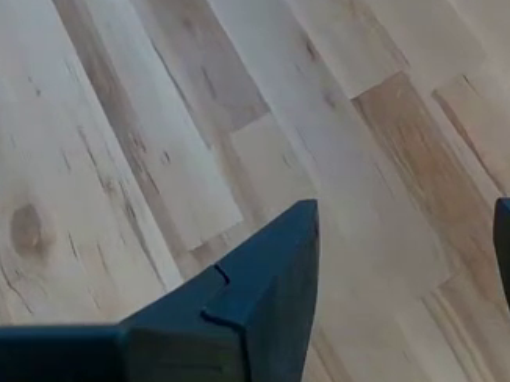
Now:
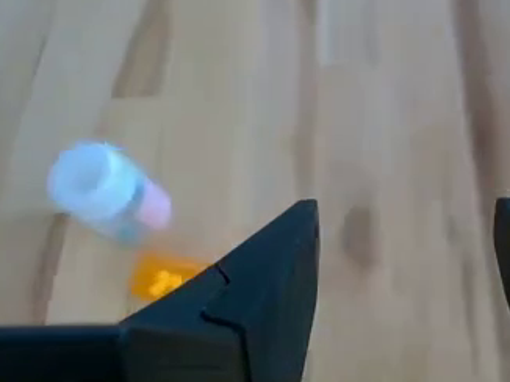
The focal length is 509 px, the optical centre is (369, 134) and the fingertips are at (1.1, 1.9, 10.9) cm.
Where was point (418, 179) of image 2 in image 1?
[65, 157]
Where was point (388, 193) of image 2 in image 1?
[44, 181]
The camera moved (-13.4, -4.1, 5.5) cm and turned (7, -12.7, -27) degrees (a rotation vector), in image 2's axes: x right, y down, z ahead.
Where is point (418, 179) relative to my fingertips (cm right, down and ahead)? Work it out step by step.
Same point in image 1: (65, 157)
Lens distortion: small
Corrected for the turn = (65, 157) rotated by (-7, 12.7, 27) degrees = (206, 110)
Disparity in x = 206 - 418 = -212 px
Pixels from centre = 206 - 369 = -163 px
Depth = (focal length * move right - pixels from centre * move ahead) / disparity = (509 * (-13.4) - (-163) * 5.5) / (-212) = (-6820.6 - (-896.5)) / (-212) = -5924.1 / (-212) = 27.9 cm
Right of the camera = (x - centre x) * depth / focal length = (418 - 369) * 27.9 / 509 = 2.7 cm
Down from the camera = (y - centre y) * depth / focal length = (179 - 134) * 27.9 / 509 = 2.5 cm
Offset = (right, down, depth) - fingertips = (2.7, 2.5, 27.9) - (1.1, 1.9, 10.9) = (1.6, 0.6, 17.0) cm
Between the fingers? no
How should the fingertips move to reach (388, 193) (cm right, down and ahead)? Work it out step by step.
Same point in image 1: (44, 181)
Lens distortion: small
Corrected for the turn = (44, 181) rotated by (-7, 12.7, 27) degrees = (180, 121)
Disparity in x = 180 - 388 = -208 px
Pixels from centre = 180 - 369 = -189 px
Depth = (focal length * move right - pixels from centre * move ahead) / disparity = (509 * (-13.4) - (-189) * 5.5) / (-208) = (-6820.6 - (-1039.5)) / (-208) = -5781.1 / (-208) = 27.8 cm
Right of the camera = (x - centre x) * depth / focal length = (388 - 369) * 27.8 / 509 = 1.0 cm
Down from the camera = (y - centre y) * depth / focal length = (193 - 134) * 27.8 / 509 = 3.2 cm
Offset = (right, down, depth) - fingertips = (1.0, 3.2, 27.8) - (1.1, 1.9, 10.9) = (-0.1, 1.3, 16.9) cm
Between the fingers? no
